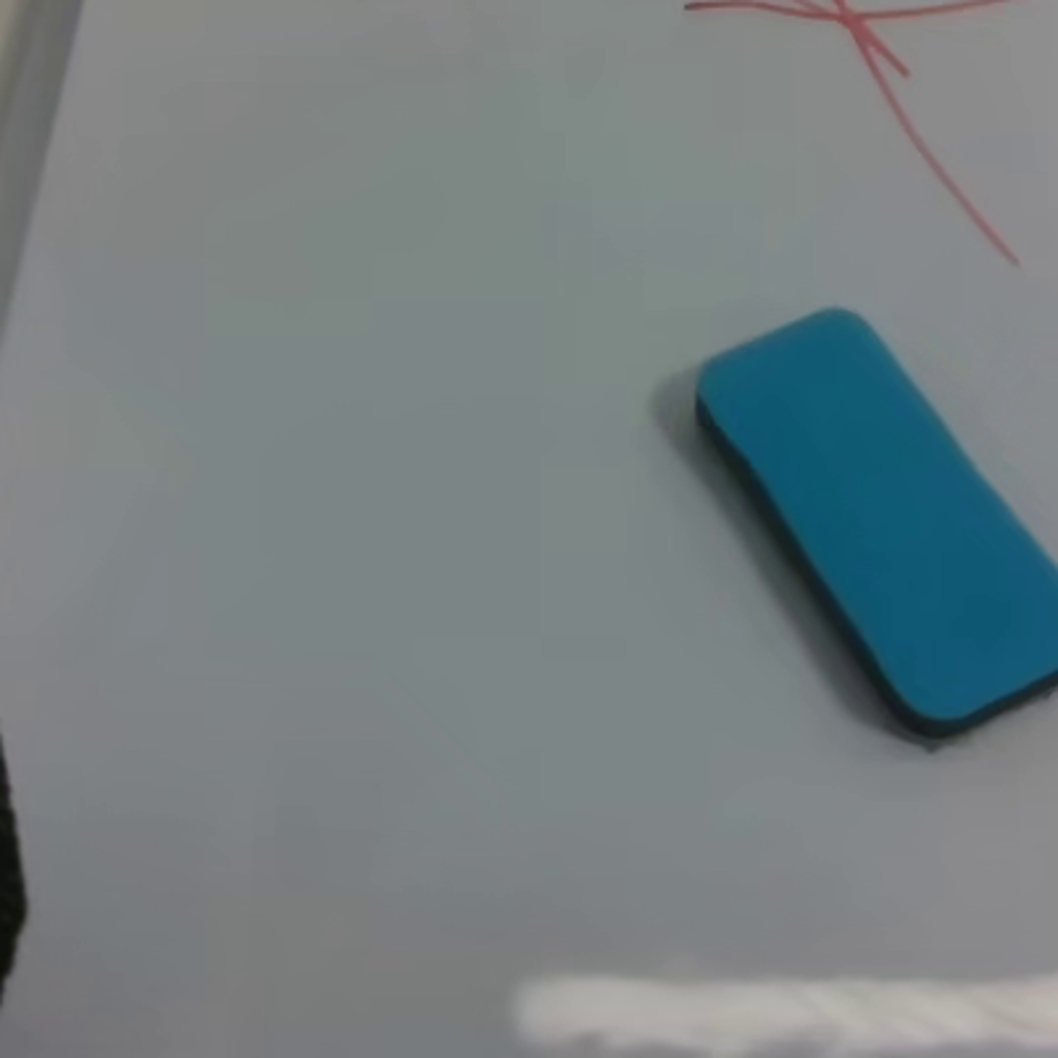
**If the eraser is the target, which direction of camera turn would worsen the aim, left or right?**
left

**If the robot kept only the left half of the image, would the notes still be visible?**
no

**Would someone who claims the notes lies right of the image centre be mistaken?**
no

